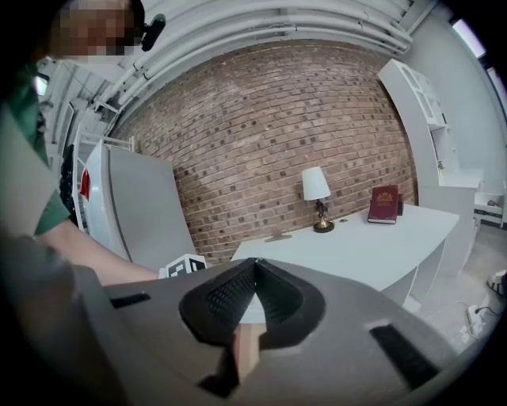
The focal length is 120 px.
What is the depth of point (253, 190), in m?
0.82
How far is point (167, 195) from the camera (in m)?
0.72
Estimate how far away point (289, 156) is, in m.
0.77
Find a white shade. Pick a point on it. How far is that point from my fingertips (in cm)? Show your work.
Where the fingertips would meet: at (248, 255), depth ≈ 10.7 cm
White shade: at (315, 188), depth ≈ 61.1 cm
Ahead = object depth − fingertip depth = 61.1 − 10.7 = 50.4 cm
Right of the fingertips ≈ 33.4 cm
Down from the fingertips ≈ -11.1 cm
Straight-line distance = √(ahead² + right² + down²) = √(50.4² + 33.4² + (-11.1)²) = 61.5 cm
